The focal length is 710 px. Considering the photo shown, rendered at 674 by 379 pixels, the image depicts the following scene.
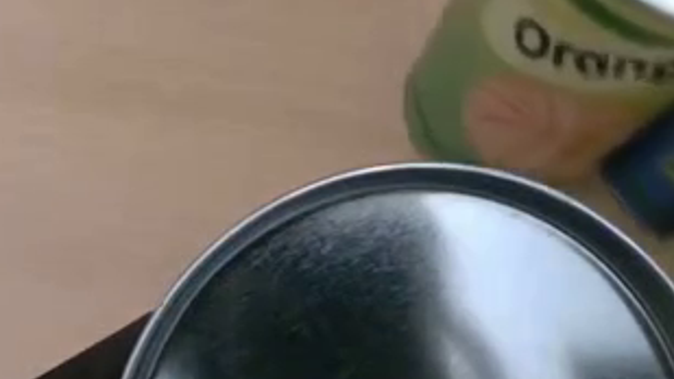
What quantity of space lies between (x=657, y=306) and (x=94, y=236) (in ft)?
0.523

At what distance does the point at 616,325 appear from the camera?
3.07 inches

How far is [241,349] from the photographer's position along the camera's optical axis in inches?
2.95

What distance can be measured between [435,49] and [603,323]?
0.143m

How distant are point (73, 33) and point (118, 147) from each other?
0.042 m

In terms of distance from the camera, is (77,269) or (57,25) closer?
(77,269)

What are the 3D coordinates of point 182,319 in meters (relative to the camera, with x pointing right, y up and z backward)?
(-0.017, -0.014, -0.075)

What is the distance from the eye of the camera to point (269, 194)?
21.6 cm

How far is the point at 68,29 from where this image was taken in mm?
224

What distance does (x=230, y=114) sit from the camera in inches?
8.82

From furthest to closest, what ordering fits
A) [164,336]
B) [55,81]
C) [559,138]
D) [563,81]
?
[55,81], [559,138], [563,81], [164,336]

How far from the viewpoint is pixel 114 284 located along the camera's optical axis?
195 millimetres

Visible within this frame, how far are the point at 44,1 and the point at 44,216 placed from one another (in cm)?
7.4

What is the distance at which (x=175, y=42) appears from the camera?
0.754ft

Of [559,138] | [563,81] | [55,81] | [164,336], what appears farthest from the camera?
[55,81]

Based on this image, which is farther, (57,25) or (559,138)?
(57,25)

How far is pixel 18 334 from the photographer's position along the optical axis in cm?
18.3

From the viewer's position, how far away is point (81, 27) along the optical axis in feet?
0.740

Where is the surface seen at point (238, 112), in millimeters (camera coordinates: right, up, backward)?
(-31, 24, -225)

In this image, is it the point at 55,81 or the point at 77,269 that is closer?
the point at 77,269

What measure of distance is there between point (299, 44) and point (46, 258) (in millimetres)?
106

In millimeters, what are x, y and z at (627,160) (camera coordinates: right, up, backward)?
(91, 9, -223)
